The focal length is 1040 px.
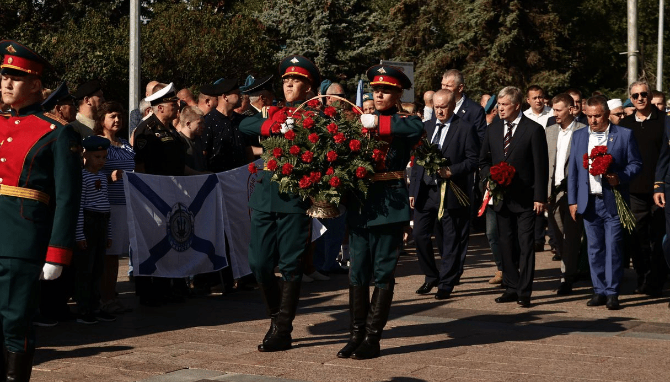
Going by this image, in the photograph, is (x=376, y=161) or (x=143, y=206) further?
(x=143, y=206)

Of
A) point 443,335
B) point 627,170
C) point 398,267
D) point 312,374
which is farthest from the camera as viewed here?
point 398,267

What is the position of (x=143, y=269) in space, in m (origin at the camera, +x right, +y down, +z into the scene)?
(-1.80, 0.74, 9.77)

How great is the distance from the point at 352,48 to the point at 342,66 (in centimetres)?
101

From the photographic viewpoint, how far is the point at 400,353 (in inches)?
306

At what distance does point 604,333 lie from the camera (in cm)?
873

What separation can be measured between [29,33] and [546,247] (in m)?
21.5

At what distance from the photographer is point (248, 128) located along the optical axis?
7.98m

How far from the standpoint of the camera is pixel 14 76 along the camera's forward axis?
18.4ft

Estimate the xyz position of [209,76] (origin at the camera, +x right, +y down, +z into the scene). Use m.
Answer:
(-4.36, -3.97, 36.10)

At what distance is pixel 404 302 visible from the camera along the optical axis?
10.4m

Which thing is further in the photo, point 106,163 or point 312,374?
point 106,163

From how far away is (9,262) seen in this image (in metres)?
5.45

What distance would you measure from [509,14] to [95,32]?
21.1m

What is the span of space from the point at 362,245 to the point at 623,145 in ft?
12.3

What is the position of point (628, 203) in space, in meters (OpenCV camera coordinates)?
(2.93, 0.12, 10.45)

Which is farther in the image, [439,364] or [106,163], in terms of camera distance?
[106,163]

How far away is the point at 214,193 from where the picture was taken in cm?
1071

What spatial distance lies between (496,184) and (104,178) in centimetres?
387

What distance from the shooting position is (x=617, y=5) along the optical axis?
5236 cm

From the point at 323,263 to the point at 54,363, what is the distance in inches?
216

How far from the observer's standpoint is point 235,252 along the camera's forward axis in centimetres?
1093

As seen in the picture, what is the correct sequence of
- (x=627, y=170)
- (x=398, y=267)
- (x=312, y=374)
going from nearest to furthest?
(x=312, y=374) < (x=627, y=170) < (x=398, y=267)
